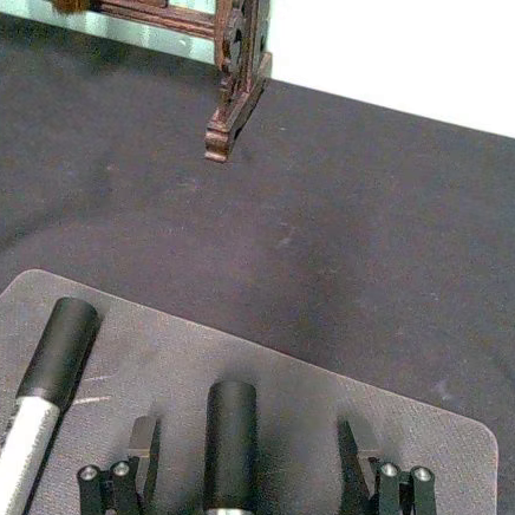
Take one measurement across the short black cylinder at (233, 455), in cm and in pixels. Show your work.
Physical span ≈ 1.8 cm
Endpoints: (204, 454), (255, 456)
Span in the image = sqrt((255 - 204)^2 + (456 - 454)^2) = 51 px
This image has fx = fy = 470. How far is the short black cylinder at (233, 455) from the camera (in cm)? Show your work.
Distance = focal length * physical span / span in the image = 470 * 1.8 / 51 = 16.6 cm
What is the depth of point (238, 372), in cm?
20.2
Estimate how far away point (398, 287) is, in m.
0.233
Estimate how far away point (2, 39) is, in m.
0.358
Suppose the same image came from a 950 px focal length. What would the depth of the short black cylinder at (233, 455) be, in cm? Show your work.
Distance = focal length * physical span / span in the image = 950 * 1.8 / 51 = 33.5 cm
